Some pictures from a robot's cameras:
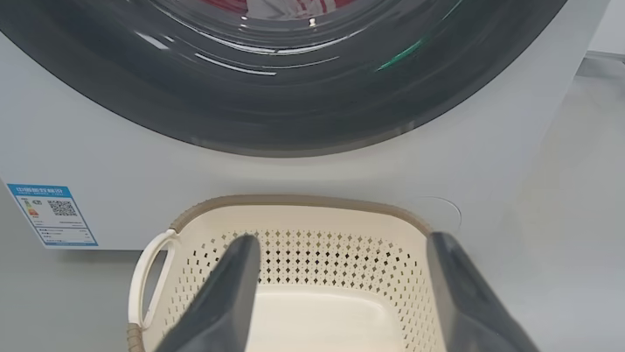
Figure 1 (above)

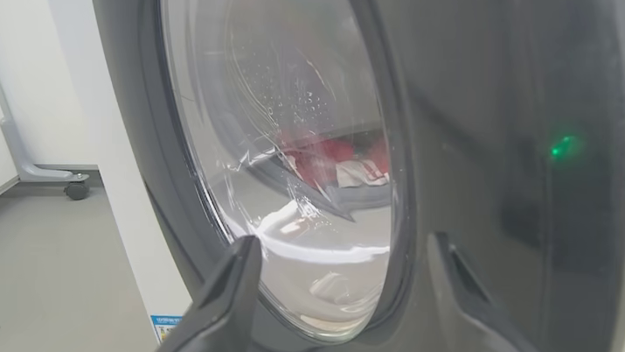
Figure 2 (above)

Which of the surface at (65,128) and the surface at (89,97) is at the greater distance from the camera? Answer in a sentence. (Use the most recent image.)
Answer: For the surface at (65,128) versus the surface at (89,97), the deeper object is the surface at (65,128).
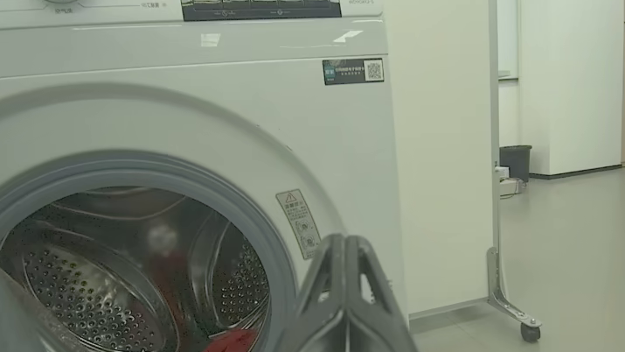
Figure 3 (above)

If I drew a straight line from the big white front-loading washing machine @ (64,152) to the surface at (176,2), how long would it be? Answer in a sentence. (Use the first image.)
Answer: distance from the big white front-loading washing machine @ (64,152) to the surface at (176,2) is roughly 198 mm
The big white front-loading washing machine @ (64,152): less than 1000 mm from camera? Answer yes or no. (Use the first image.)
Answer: Yes.
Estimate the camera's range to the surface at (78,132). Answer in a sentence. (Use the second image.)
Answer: The distance between the lens and the surface at (78,132) is 1187 mm.
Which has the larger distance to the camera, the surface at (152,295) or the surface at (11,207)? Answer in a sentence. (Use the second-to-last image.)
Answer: From the camera's viewpoint, the farther of the surface at (152,295) and the surface at (11,207) is the surface at (11,207).
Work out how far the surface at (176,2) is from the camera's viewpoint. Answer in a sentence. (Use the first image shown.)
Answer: The surface at (176,2) appears at a camera distance of 363 mm.
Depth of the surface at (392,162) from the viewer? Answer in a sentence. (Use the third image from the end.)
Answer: Looking through the camera, the surface at (392,162) is about 453 mm away.
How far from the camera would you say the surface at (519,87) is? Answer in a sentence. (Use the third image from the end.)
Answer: In camera coordinates, the surface at (519,87) has a depth of 396 mm.
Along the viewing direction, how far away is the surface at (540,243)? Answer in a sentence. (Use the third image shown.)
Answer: The range from the camera to the surface at (540,243) is 1813 mm.
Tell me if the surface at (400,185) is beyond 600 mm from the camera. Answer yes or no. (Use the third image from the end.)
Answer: No.
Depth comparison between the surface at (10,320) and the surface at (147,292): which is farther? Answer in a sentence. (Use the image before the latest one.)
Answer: Of the two, the surface at (10,320) and the surface at (147,292), the farther is the surface at (10,320).
